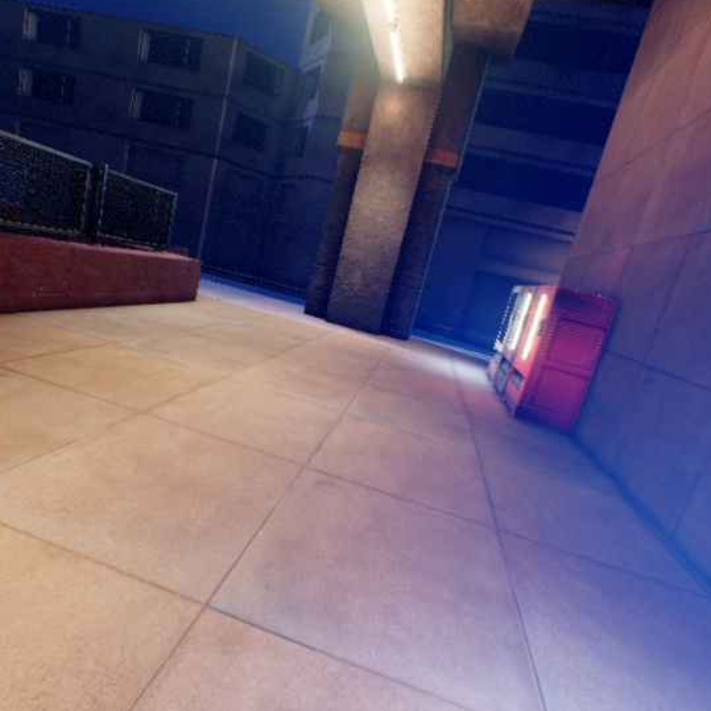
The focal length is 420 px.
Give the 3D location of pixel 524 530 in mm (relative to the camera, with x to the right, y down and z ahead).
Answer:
(1278, 1329, 3247)

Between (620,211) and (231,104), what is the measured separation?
22.2 metres

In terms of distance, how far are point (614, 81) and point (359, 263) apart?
17.1m

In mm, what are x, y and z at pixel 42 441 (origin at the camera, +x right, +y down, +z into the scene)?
(-2096, 573, 2800)

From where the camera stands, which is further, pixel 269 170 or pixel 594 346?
pixel 269 170

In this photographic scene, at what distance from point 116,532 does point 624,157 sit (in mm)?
8816

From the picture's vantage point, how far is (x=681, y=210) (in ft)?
16.3

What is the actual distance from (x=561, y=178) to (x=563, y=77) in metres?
4.37

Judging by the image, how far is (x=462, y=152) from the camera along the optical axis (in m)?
10.7

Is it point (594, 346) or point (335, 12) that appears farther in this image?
point (335, 12)

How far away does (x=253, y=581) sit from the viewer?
6.90 feet

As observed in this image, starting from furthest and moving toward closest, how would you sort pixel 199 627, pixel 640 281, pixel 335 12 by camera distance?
pixel 335 12 → pixel 640 281 → pixel 199 627

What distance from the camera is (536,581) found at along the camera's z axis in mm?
2680

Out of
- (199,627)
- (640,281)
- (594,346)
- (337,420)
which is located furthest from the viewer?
(594,346)

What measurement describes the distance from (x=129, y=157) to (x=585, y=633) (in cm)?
2897

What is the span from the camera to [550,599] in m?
2.54

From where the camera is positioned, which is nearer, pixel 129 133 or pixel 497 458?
pixel 497 458

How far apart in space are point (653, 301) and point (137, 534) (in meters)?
5.66

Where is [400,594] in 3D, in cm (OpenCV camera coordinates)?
(24, 127, 227)

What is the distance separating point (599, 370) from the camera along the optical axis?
19.5 ft

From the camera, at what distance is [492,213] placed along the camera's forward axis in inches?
818

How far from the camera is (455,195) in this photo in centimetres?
2095

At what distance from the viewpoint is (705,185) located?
15.2 feet
